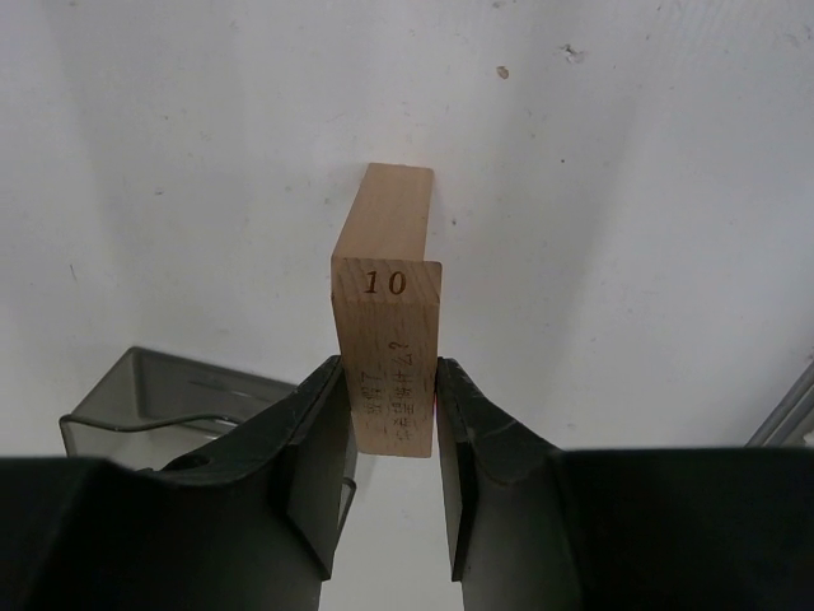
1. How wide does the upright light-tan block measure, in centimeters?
2.5
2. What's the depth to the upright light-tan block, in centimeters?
12.6
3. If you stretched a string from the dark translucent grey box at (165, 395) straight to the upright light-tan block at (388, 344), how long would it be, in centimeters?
26.3
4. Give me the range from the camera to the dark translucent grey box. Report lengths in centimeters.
33.0
